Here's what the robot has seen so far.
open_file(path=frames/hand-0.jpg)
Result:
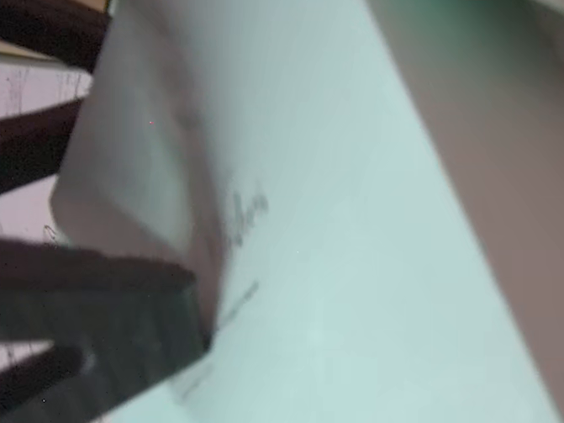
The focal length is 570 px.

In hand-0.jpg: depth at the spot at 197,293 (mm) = 80
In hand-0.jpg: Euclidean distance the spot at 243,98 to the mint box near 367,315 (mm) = 30
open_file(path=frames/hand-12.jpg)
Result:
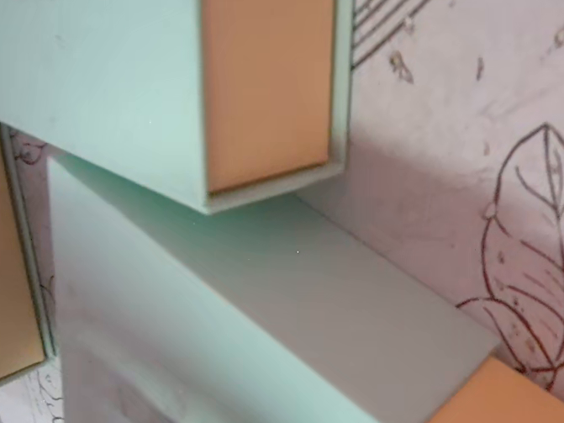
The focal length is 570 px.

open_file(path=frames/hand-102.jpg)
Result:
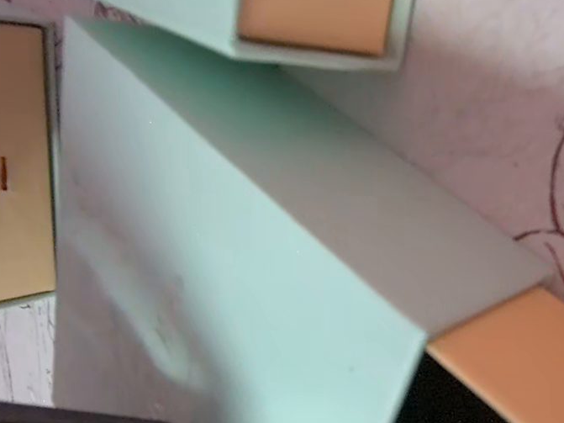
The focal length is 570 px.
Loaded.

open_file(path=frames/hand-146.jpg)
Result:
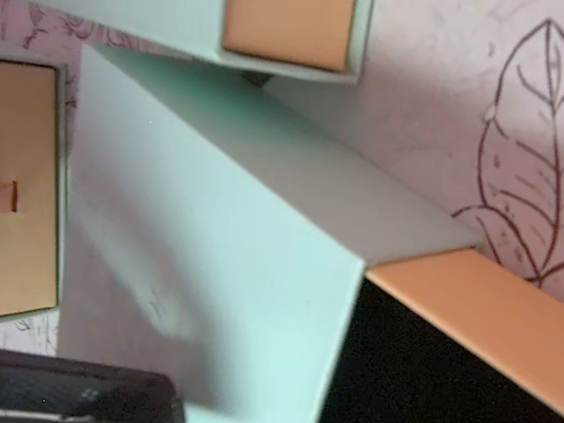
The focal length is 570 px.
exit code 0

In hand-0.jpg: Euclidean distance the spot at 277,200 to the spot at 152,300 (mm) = 20
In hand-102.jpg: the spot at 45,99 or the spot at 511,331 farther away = spot at 45,99
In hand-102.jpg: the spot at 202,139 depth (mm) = 95
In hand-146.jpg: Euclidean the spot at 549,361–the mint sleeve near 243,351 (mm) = 59
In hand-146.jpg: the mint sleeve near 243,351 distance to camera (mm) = 110
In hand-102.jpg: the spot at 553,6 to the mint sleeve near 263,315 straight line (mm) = 62
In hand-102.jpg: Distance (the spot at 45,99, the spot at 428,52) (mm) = 158
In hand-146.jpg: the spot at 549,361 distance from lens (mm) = 71
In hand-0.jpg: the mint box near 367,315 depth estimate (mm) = 57
